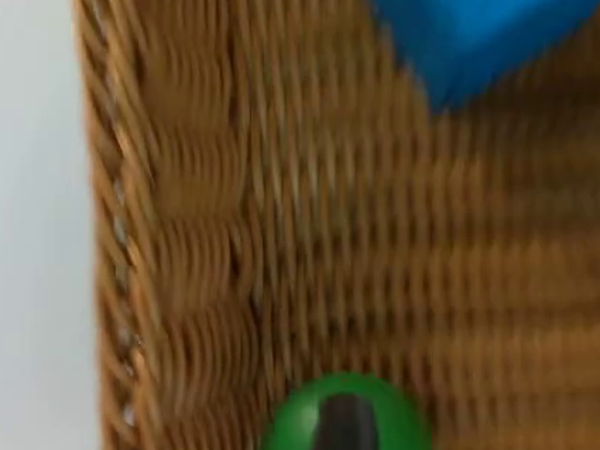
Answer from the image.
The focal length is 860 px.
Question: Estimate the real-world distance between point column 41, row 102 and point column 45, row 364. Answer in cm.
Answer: 9

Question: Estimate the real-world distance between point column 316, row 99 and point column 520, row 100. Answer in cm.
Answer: 6

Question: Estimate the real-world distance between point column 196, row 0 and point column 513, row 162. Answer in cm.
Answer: 11

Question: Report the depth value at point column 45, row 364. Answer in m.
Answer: 0.27

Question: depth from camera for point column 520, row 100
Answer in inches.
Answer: 10

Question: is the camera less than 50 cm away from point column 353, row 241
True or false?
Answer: True

